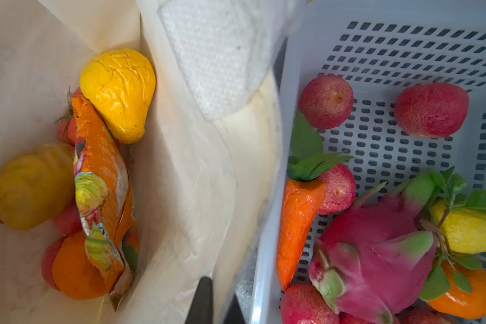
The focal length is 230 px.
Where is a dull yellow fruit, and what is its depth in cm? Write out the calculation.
Pixel: (475, 232)
Edge pixels: (478, 211), (482, 252)
Span in pixels = √((482 - 478)² + (252 - 211)²) = 41 px
Actual span ≈ 3.7 cm
Depth = focal length · actual span / span in pixels = 230 · 3.7 / 41 = 20.8 cm
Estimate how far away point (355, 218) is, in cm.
21.9
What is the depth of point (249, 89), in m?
0.064
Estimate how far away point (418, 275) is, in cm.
19.1
